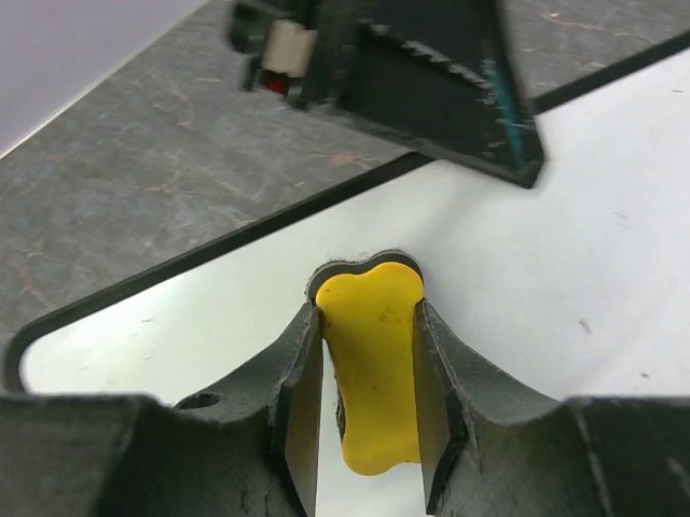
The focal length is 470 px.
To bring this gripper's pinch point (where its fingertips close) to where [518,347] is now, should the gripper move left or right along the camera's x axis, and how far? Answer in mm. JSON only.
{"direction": "right", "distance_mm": 54}

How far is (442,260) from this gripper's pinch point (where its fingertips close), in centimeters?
3.0

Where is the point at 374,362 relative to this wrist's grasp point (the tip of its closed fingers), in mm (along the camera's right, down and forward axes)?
(1, 15, -7)

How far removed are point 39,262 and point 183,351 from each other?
0.307m

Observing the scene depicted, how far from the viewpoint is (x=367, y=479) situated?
0.566 feet

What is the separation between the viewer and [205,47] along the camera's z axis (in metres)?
0.461

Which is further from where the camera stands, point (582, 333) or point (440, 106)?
point (582, 333)

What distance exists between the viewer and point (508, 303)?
0.524ft

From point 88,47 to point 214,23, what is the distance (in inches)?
6.12

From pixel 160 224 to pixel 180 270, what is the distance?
0.811 ft

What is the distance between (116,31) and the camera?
525 mm

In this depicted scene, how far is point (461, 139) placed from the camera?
0.137 metres

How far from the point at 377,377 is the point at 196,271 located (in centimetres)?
6.6

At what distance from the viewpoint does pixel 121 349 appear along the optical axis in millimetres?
154

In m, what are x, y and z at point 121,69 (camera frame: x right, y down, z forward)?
(-0.221, -0.188, 0.476)

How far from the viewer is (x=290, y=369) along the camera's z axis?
9.1 cm

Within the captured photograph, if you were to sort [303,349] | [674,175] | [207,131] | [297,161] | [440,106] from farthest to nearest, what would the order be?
[207,131] > [297,161] > [674,175] > [440,106] > [303,349]

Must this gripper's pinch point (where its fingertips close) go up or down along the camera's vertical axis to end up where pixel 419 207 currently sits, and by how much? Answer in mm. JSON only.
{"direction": "up", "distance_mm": 34}

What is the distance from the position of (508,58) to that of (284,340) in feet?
0.337

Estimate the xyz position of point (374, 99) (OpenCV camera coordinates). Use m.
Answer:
(0.008, -0.043, 0.124)

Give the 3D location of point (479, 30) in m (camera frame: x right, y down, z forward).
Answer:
(0.038, -0.064, 0.129)

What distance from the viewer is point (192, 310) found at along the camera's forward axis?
0.153 meters

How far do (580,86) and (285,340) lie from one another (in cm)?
12.4

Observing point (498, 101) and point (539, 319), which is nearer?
point (498, 101)

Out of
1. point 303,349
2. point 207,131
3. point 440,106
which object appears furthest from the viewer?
point 207,131

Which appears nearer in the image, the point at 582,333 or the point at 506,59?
the point at 506,59

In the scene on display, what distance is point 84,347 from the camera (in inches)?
6.07
